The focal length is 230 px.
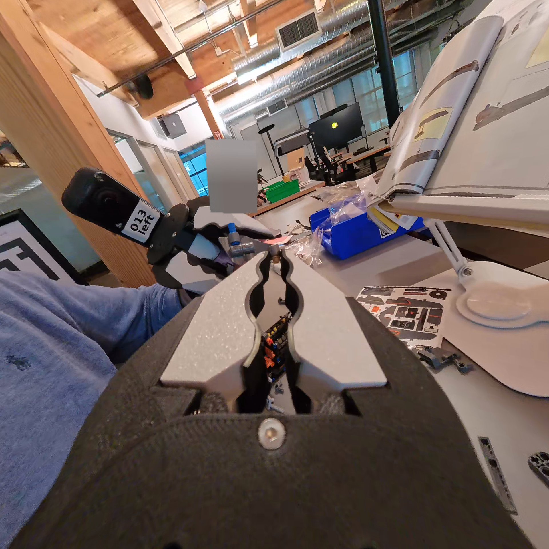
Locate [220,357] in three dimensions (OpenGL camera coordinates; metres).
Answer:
(-0.016, -0.025, -0.070)

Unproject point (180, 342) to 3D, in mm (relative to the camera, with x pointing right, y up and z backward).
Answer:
(-30, -22, -74)

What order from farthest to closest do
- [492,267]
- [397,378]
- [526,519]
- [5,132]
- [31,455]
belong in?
1. [5,132]
2. [492,267]
3. [31,455]
4. [526,519]
5. [397,378]

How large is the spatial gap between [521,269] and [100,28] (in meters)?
4.87

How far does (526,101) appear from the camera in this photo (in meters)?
0.21

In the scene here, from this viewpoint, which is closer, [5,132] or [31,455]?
[31,455]

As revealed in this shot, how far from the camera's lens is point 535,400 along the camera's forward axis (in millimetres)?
217

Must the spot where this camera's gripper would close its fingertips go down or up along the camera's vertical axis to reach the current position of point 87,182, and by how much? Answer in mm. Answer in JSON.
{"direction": "up", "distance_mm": 62}

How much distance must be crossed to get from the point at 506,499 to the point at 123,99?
19.025ft

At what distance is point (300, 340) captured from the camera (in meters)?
0.08

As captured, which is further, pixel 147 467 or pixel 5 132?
pixel 5 132

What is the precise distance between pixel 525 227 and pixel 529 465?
0.19 metres

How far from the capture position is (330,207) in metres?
0.58

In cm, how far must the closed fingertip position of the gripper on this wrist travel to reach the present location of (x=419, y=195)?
23.7

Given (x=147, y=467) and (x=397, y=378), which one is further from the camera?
(x=397, y=378)

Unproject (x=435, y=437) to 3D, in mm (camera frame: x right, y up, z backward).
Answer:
(37, -37, -53)

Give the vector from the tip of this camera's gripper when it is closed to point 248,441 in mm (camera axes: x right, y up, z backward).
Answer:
(-6, -50, 104)

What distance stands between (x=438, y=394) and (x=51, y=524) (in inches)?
3.39

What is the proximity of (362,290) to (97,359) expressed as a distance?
468 millimetres

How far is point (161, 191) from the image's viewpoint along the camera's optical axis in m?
4.38

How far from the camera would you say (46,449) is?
24.0 cm

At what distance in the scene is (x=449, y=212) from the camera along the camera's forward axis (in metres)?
0.26

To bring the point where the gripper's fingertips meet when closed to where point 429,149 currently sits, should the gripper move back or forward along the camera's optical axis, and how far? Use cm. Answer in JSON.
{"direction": "forward", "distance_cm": 12.3}

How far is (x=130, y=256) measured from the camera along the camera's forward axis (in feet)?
2.47

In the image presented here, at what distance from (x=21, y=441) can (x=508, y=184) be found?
0.52 metres

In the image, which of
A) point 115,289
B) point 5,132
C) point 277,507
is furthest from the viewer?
point 5,132

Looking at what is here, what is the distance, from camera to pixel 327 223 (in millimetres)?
755
